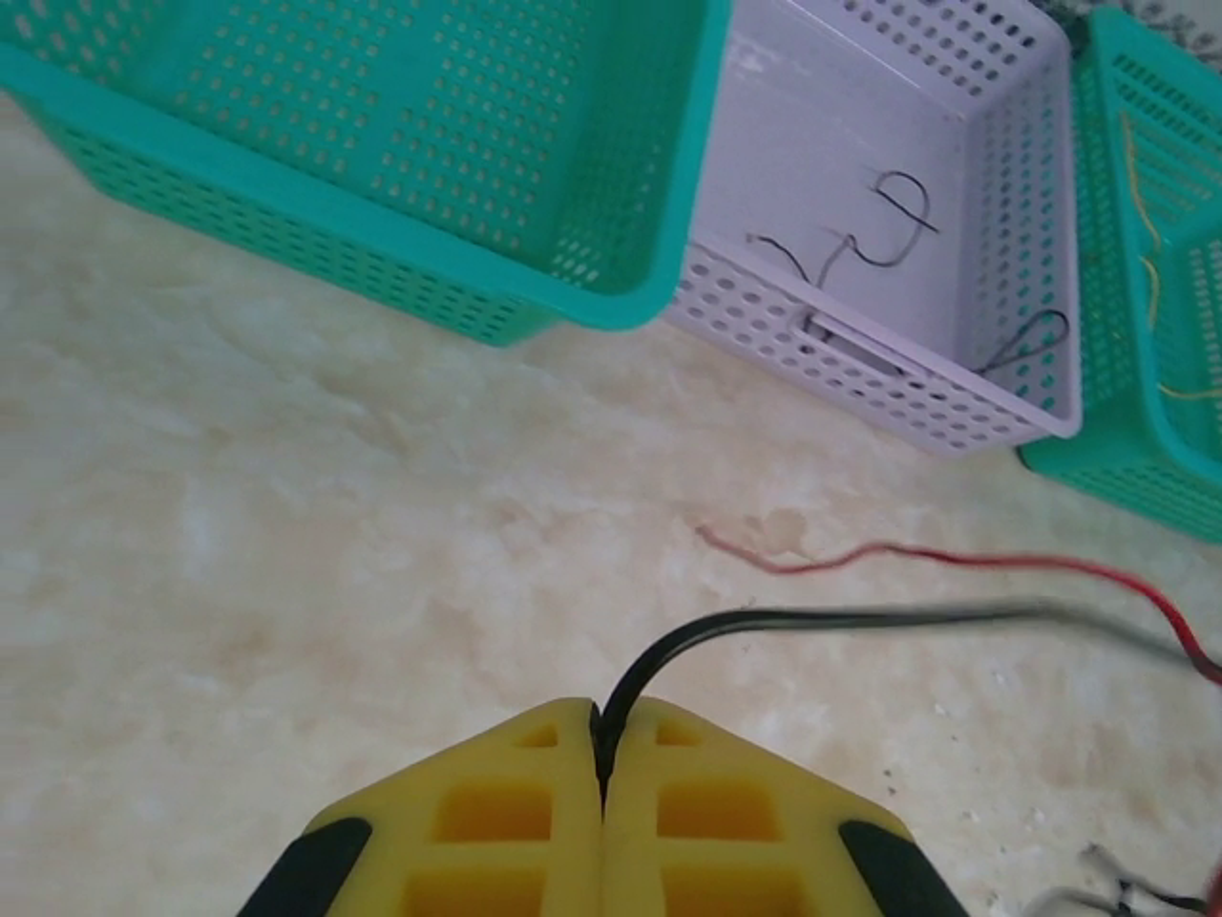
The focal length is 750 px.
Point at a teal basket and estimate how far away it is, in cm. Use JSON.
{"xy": [478, 163], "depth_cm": 38.7}
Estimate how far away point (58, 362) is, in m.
0.286
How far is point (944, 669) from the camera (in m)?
0.408
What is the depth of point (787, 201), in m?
0.471
